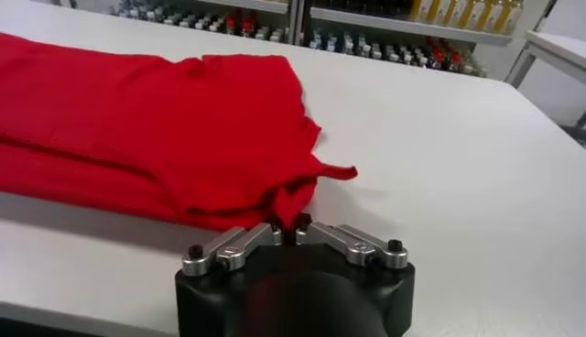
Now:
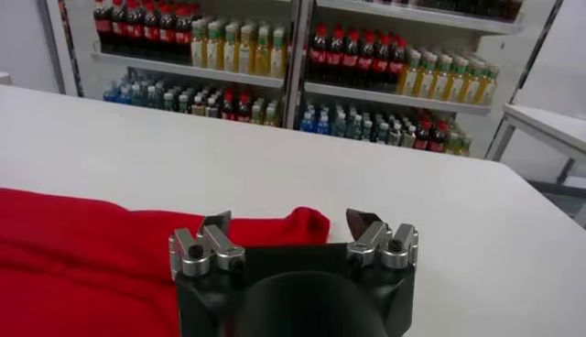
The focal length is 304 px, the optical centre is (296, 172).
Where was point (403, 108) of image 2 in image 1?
[416, 39]
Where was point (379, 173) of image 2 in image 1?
[370, 85]
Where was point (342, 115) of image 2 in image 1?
[350, 45]
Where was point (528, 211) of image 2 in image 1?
[521, 124]
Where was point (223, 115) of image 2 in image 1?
hidden
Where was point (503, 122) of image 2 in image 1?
[523, 51]
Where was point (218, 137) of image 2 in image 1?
[206, 48]
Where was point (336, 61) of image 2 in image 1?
out of view
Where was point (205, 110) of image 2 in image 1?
hidden
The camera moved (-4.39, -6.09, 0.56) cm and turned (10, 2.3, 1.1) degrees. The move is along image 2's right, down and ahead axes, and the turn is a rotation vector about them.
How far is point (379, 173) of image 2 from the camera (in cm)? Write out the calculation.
Same point in image 1: (370, 85)
Lens distortion: small
Without the rotation = (370, 85) rotated by (-10, -2.3, -1.1) degrees = (354, 139)
Shift in y = 139 − 173 = -34 px
Pixels from centre = 139 − 172 = -33 px
Depth = (focal length × move down − pixels from centre × move ahead) ÷ shift = (304 × (-6.09) − (-33) × 0.56) ÷ (-34) = (-1851.36 − (-18.48)) ÷ (-34) = -1832.88 ÷ (-34) = 53.9 cm
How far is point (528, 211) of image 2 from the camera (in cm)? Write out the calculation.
Same point in image 1: (521, 124)
Lens distortion: small
Without the rotation = (521, 124) rotated by (-10, -2.3, -1.1) degrees = (499, 174)
Shift in y = 174 − 211 = -37 px
Pixels from centre = 174 − 172 = 2 px
Depth = (focal length × move down − pixels from centre × move ahead) ÷ shift = (304 × (-6.09) − 2 × 0.56) ÷ (-37) = (-1851.36 − 1.12) ÷ (-37) = -1852.48 ÷ (-37) = 50.1 cm
